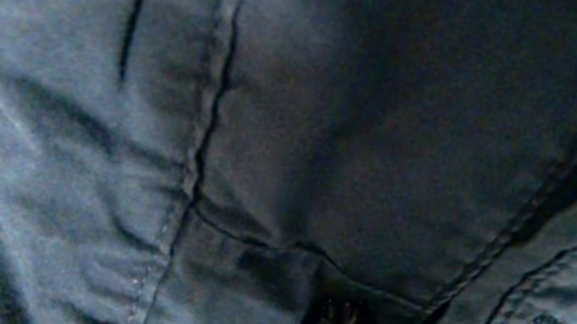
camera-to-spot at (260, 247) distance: 8.5 centimeters
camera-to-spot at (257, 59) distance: 7.2 centimeters
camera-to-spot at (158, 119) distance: 8.1 centimeters
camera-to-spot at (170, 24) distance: 7.4 centimeters
